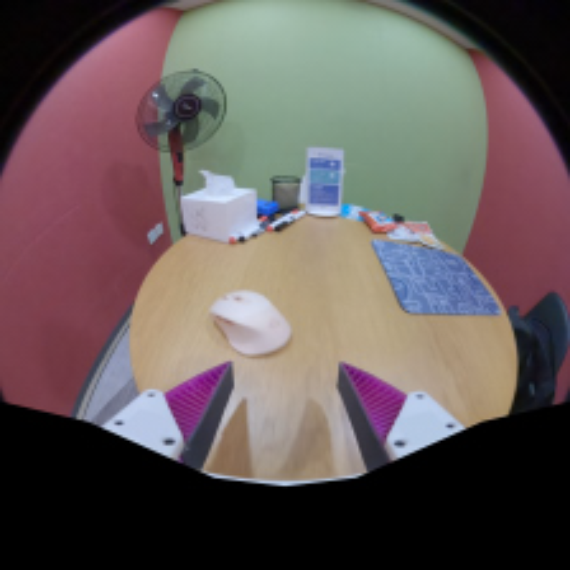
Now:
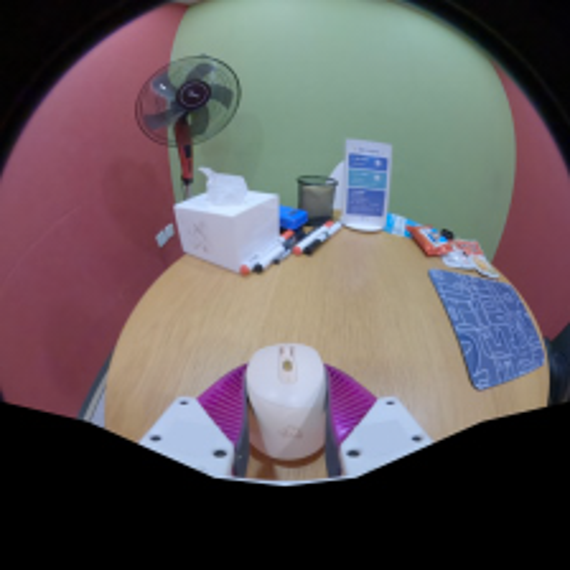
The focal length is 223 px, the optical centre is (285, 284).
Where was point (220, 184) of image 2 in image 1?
[215, 182]
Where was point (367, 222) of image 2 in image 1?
[326, 210]
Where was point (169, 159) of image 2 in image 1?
[160, 163]
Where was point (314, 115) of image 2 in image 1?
[290, 123]
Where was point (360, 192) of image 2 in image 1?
[319, 187]
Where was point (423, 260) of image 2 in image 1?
[370, 235]
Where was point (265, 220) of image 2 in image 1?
[247, 207]
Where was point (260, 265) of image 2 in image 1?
[243, 237]
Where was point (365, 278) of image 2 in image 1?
[318, 245]
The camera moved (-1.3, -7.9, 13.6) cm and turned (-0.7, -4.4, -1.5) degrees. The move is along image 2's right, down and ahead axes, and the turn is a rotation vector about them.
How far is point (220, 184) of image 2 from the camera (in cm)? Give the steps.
Same point in image 1: (215, 182)
Lens distortion: too large to triangulate
Depth by eye ≈ 29.9 cm
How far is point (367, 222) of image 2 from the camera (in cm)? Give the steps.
Same point in image 1: (326, 210)
Lens distortion: too large to triangulate
Depth by eye ≈ 45.7 cm
